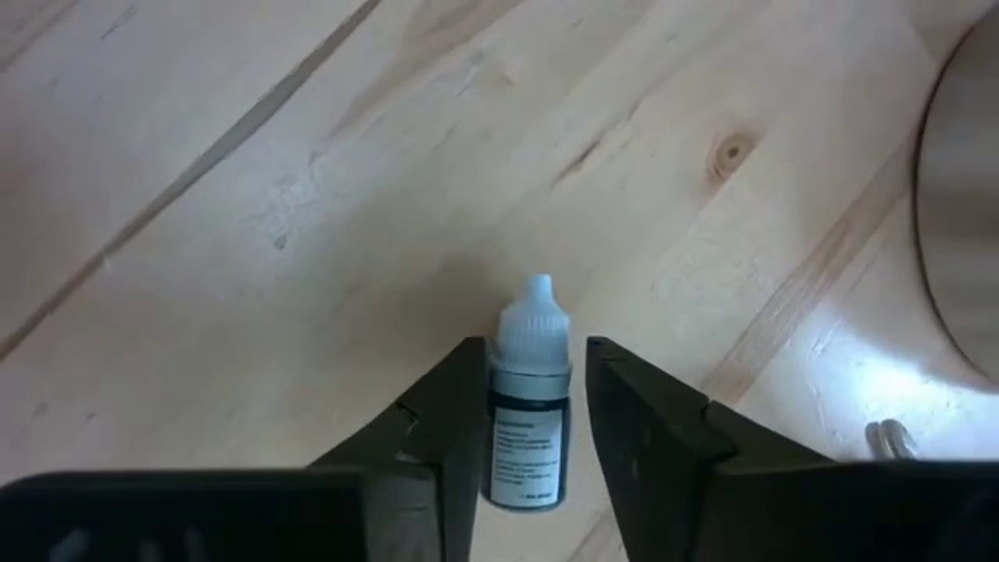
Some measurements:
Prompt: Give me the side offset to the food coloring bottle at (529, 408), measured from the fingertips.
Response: left: 0.4 cm

